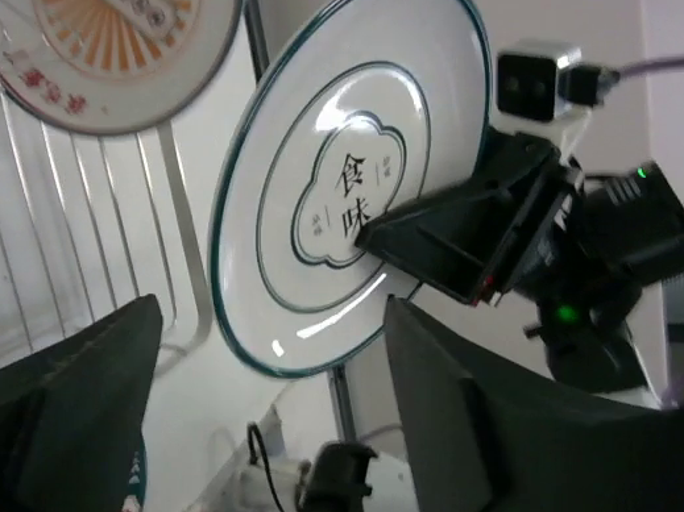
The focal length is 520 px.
left or right to line up w/ the plate at x=100, y=24?
=> Left.
Estimate how far from the lens the plate at x=100, y=24 is. (in m)
=> ~0.35 m.
